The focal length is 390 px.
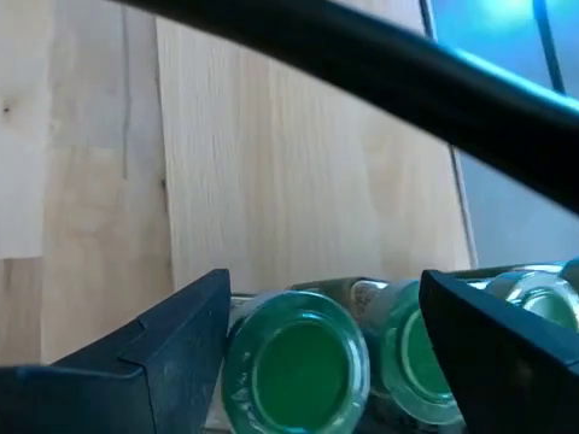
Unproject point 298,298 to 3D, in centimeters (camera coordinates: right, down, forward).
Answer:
(0.2, 2.1, 10.2)

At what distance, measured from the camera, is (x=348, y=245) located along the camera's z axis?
23.7 cm

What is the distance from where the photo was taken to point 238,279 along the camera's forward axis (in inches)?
8.33

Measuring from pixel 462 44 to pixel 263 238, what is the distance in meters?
1.69

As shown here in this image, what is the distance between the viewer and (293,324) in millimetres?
100

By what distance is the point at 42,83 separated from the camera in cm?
24.2

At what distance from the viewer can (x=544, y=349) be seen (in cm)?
6.2

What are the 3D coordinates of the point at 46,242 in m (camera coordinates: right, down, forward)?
(-0.142, 0.015, 0.225)

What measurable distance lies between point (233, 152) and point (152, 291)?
99 mm

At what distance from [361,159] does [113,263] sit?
0.550 feet

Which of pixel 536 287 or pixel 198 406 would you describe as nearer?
pixel 198 406

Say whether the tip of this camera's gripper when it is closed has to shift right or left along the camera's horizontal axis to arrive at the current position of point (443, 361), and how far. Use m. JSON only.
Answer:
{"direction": "right", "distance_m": 0.026}

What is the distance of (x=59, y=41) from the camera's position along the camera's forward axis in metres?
0.25

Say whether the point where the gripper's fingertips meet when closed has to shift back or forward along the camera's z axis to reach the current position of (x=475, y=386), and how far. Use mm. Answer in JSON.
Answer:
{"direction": "back", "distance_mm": 30}

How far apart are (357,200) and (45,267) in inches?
7.47

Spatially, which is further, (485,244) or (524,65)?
(524,65)

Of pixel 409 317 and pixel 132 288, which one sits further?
pixel 132 288

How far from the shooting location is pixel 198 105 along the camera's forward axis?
225 millimetres

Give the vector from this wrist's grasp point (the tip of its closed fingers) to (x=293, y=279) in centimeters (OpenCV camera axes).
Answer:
(-0.8, 1.6, 11.3)

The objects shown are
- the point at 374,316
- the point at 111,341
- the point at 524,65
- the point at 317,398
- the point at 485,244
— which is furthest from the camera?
the point at 524,65

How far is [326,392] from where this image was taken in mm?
102

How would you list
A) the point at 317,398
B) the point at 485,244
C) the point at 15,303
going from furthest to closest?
the point at 485,244 → the point at 15,303 → the point at 317,398

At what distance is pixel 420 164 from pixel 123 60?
0.702 feet

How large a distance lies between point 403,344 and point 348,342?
0.91 inches

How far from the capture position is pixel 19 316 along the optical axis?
21.4 centimetres

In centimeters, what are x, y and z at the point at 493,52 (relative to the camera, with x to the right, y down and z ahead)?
(85.9, -69.2, 162.2)

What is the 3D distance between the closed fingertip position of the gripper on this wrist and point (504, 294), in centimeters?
7.0
